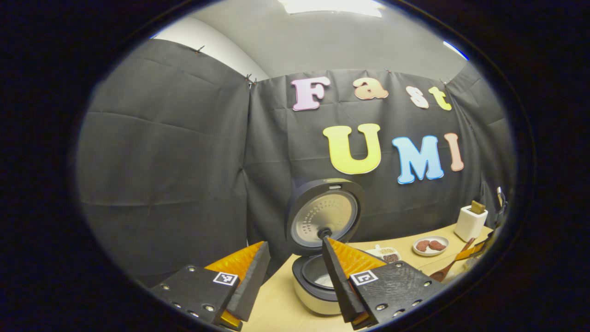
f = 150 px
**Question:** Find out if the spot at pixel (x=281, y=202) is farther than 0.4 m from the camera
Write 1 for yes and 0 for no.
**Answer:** 1

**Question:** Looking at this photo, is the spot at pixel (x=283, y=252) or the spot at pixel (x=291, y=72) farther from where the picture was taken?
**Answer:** the spot at pixel (x=291, y=72)

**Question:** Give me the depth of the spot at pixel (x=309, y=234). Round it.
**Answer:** 0.39 m

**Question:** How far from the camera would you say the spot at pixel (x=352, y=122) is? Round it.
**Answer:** 0.79 m

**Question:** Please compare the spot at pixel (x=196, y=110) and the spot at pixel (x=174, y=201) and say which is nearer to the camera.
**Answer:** the spot at pixel (x=174, y=201)

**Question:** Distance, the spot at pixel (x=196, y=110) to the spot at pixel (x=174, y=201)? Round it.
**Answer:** 0.52 m

